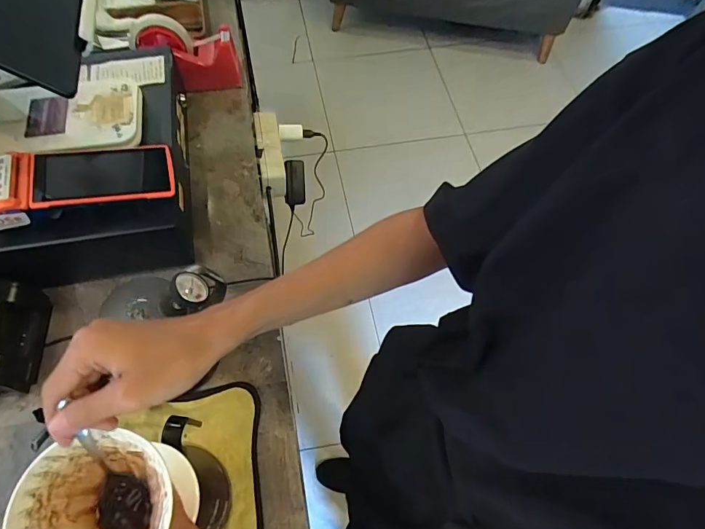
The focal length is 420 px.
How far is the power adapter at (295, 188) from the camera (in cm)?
71.5
